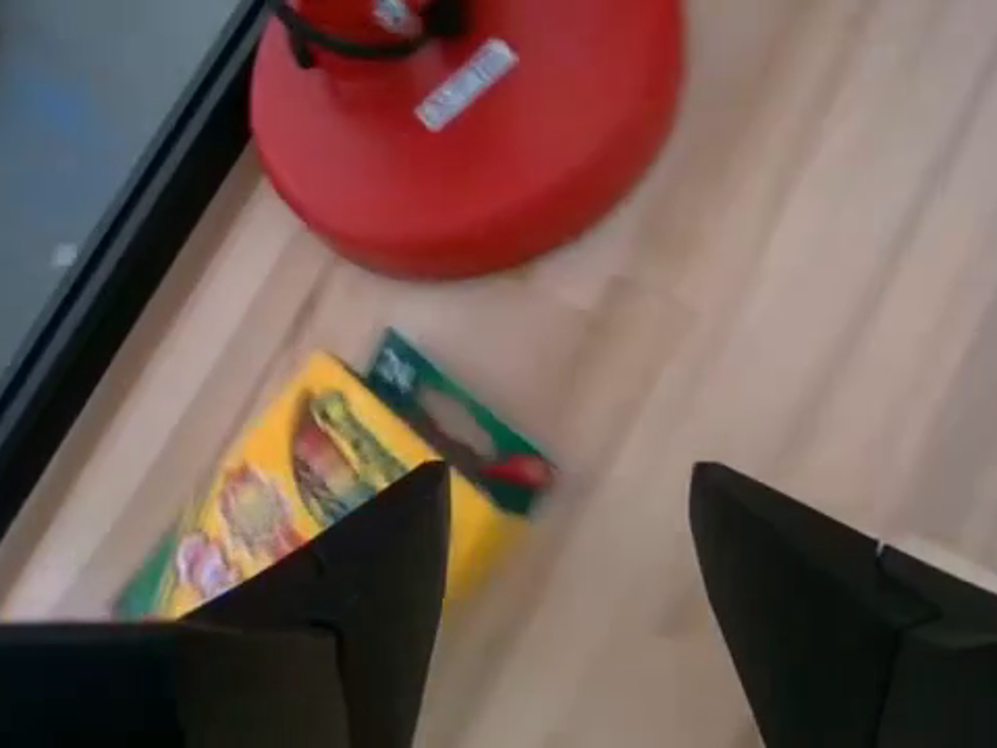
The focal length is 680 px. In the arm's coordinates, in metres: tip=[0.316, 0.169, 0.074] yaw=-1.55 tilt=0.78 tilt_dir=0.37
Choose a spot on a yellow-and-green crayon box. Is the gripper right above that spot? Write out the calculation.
Yellow-and-green crayon box: pixel (310, 501)
Where the gripper would land: (650, 555)
Error right in the picture: about -0.085 m
Error up in the picture: about 0.014 m
Picture right, in the arm's axes = (cos(yaw), sin(yaw)) = (cos(-1.55), sin(-1.55)) = (0.021, -1.000)
Picture up, in the arm's axes = (-sin(yaw), cos(yaw)) = (1.000, 0.021)
Move = error right * picture right + error up * picture up = -0.085 * (0.021, -1.000) + 0.014 * (1.000, 0.021) = (0.012, 0.085) m
Target = tip + move = (0.316, 0.169) + (0.012, 0.085) = (0.328, 0.254) m
Length of the move = sqrt(0.012^2 + 0.085^2) = 0.086 m
Lined up (within 0.02 m)? 0.086 >= 0.02, so no
